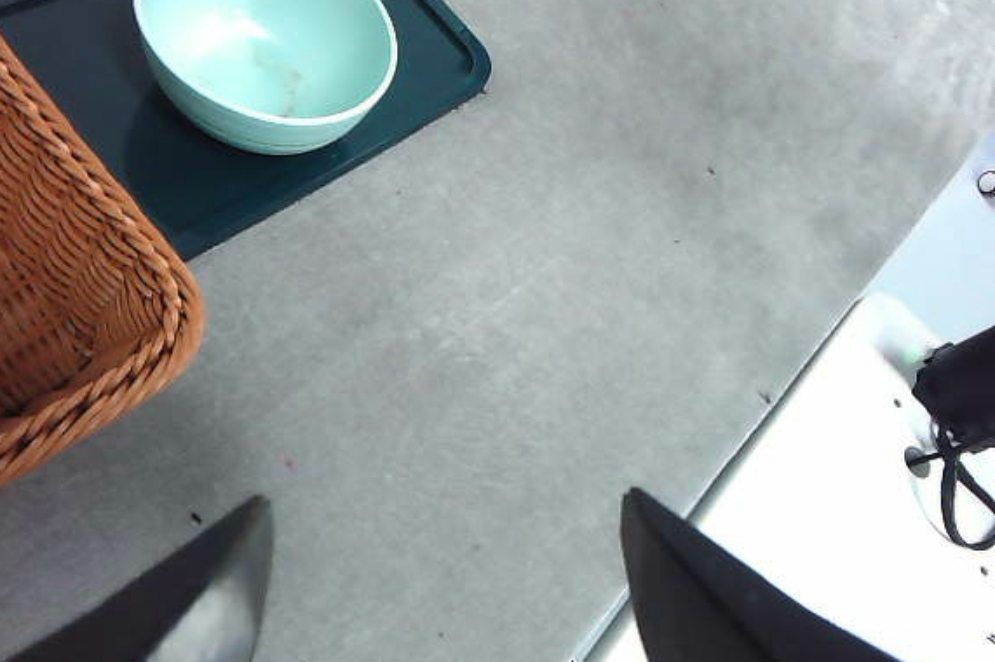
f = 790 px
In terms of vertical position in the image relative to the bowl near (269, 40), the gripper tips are further down.
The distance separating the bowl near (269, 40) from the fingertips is 37.1 cm.
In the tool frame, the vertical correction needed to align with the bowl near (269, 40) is 6.5 cm up.
